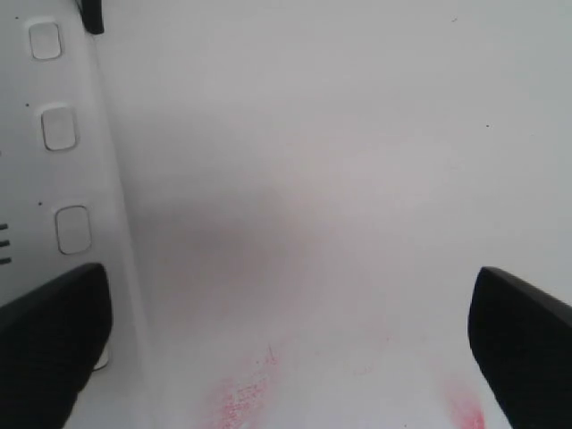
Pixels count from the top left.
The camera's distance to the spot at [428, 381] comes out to 7.8 inches.
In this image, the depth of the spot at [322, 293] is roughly 7.9 inches.
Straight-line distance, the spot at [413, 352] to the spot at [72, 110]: 7.0 inches.
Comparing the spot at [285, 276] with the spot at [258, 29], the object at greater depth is the spot at [258, 29].
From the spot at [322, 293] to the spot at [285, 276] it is 0.7 inches.
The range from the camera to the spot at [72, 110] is 7.0 inches.
